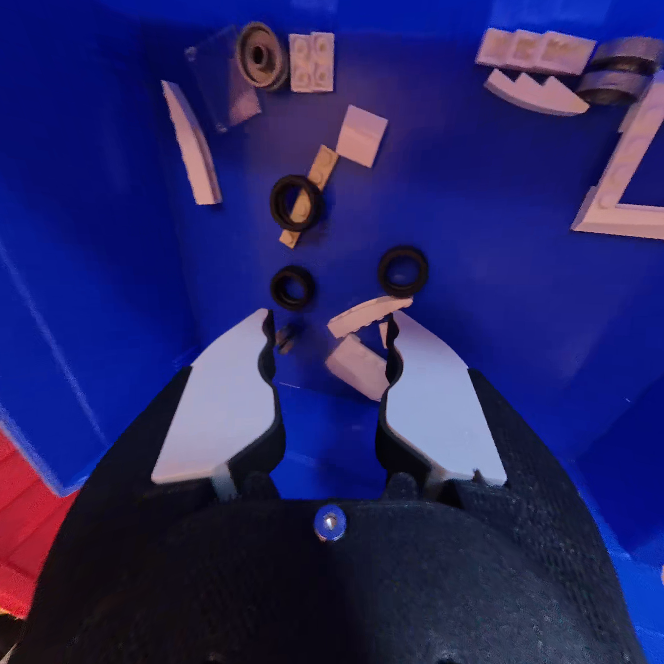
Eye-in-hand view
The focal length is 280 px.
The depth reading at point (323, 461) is 159mm.
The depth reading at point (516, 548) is 50mm.
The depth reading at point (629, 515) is 137mm.
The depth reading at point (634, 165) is 96mm.
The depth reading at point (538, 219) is 115mm.
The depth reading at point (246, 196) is 140mm.
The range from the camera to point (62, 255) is 113mm.
